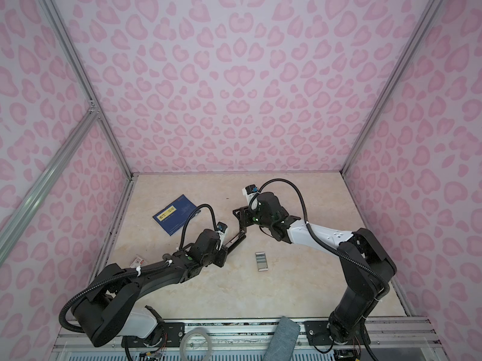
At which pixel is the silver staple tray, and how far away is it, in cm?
(261, 259), 91.5 cm
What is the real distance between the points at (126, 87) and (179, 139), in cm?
30.5
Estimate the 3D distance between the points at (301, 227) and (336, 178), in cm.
73.4
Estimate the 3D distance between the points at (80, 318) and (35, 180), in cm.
45.5
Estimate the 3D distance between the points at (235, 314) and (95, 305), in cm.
50.3
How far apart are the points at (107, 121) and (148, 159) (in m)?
0.268
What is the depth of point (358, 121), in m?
1.034
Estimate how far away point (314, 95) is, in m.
0.945
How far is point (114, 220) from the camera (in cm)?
108.9
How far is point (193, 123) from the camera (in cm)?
103.3
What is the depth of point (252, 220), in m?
0.802
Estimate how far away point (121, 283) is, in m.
0.474
